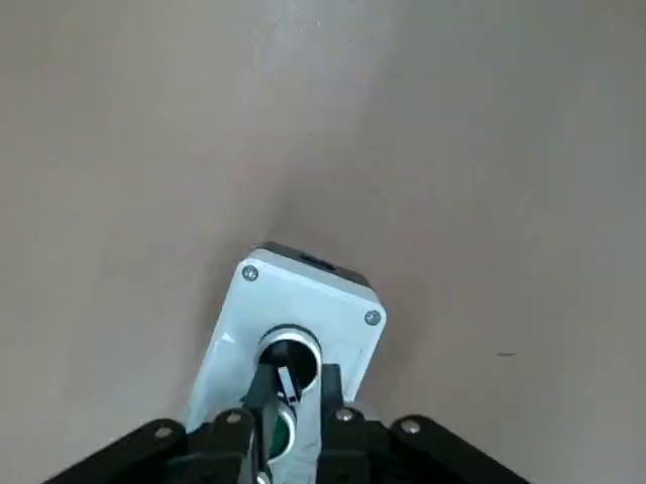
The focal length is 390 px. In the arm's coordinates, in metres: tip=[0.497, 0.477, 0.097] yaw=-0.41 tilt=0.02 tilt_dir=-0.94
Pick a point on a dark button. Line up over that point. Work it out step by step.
Dark button: at (289, 342)
Where the gripper would land: (303, 372)
Offset right in the picture ~ -0.006 m
Offset up in the picture ~ 0.012 m
Picture right, in the arm's axes = (cos(yaw), sin(yaw)) = (cos(-0.41), sin(-0.41)) = (0.917, -0.399)
Picture up, in the arm's axes = (-sin(yaw), cos(yaw)) = (0.399, 0.917)
Move = offset right * picture right + offset up * picture up = -0.006 * (0.917, -0.399) + 0.012 * (0.399, 0.917) = (-0.001, 0.013) m
New position = tip + move = (0.497, 0.477) + (-0.001, 0.013) = (0.496, 0.490) m
Distance to move = sqrt((-0.001)**2 + 0.013**2) = 0.013 m
Lined up already (within 0.02 m)? 0.013 < 0.02, so yes
